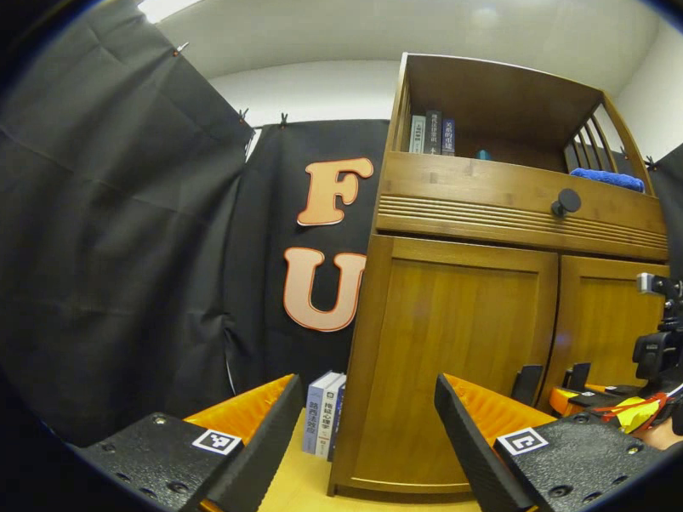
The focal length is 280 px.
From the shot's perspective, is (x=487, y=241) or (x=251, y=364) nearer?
(x=487, y=241)

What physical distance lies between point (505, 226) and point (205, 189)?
3.152 feet

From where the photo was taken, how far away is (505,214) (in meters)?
0.324

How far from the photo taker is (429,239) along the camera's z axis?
0.349 m

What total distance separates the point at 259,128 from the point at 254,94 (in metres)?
0.904

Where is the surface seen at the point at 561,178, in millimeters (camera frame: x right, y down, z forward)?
(348, -139, 312)

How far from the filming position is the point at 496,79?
19.82 inches

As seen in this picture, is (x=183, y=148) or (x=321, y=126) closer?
(x=183, y=148)

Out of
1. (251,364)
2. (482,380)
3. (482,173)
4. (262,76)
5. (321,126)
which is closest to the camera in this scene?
(482,380)

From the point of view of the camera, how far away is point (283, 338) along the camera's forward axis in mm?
980

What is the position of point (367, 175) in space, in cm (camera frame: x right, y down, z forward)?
(9.4, -35.0, 99.9)

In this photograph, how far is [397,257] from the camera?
13.52 inches

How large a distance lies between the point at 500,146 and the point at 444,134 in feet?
0.959

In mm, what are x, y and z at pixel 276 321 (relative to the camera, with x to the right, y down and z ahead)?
(-250, 281, 995)

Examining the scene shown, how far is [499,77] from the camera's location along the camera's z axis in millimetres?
492

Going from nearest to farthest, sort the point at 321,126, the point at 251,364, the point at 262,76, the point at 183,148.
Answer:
the point at 183,148
the point at 251,364
the point at 321,126
the point at 262,76

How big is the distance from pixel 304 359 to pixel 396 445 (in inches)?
27.38

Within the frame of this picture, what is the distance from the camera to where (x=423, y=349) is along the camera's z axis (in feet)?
1.044

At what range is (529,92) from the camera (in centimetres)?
49.5

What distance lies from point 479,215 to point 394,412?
332 mm

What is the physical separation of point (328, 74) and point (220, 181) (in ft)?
4.645

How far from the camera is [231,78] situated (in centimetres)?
190.8
